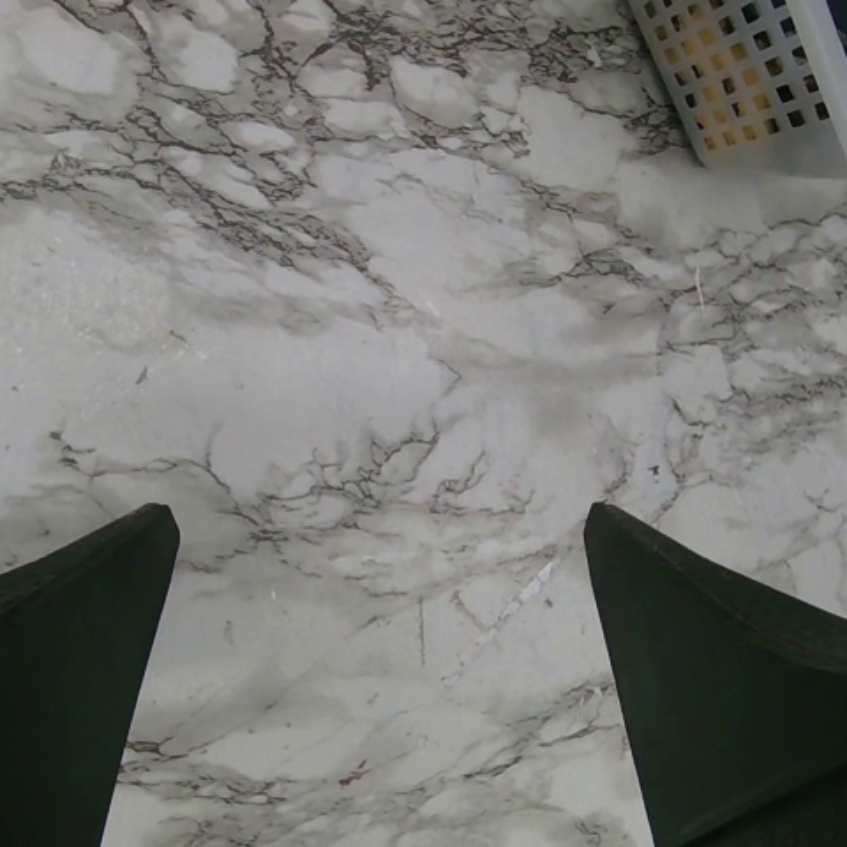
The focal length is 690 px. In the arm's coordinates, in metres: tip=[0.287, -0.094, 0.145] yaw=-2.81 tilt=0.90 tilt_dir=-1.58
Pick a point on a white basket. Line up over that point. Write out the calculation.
White basket: at (756, 74)
Where the gripper would land: (265, 465)
Error right in the image ≈ 0.175 m
Error up in the image ≈ 0.149 m
Image right, in the arm's axes = (cos(yaw), sin(yaw)) = (cos(-2.81), sin(-2.81)) = (-0.946, -0.326)
Image up, in the arm's axes = (-sin(yaw), cos(yaw)) = (0.326, -0.946)
Move = error right · image right + error up · image up = 0.175 · (-0.946, -0.326) + 0.149 · (0.326, -0.946) = (-0.117, -0.198) m
Target = tip + move = (0.287, -0.094) + (-0.117, -0.198) = (0.170, -0.292) m
Distance to move = √((-0.117)² + (-0.198)²) = 0.230 m
Already lined up (within 0.02 m)? 0.230 ≥ 0.02, so no
